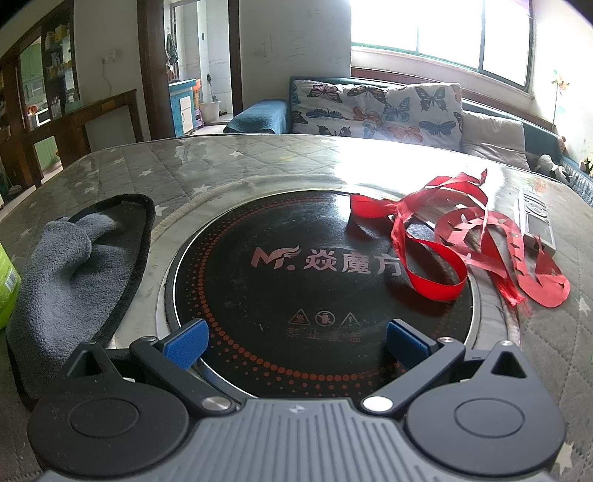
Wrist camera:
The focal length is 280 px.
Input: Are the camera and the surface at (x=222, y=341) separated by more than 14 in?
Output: Nope
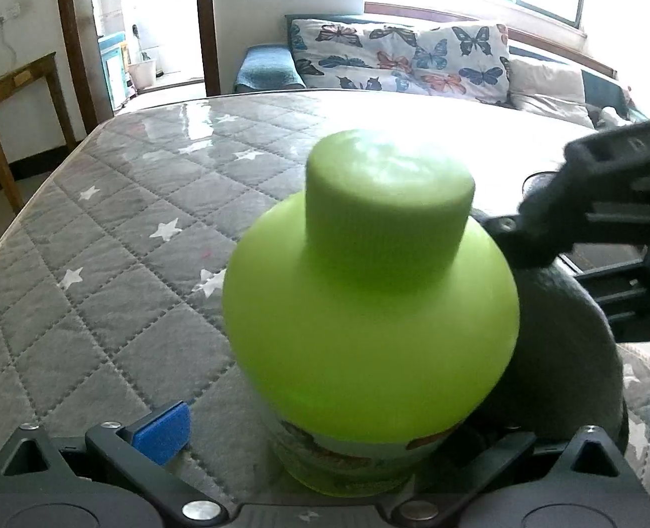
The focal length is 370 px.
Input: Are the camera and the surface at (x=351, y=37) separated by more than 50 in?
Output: Yep
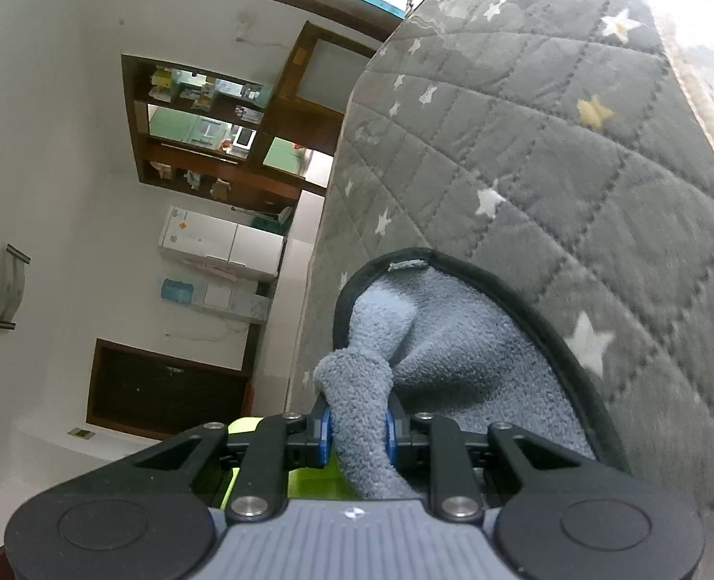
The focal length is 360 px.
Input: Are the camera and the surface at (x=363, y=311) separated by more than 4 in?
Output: Yep
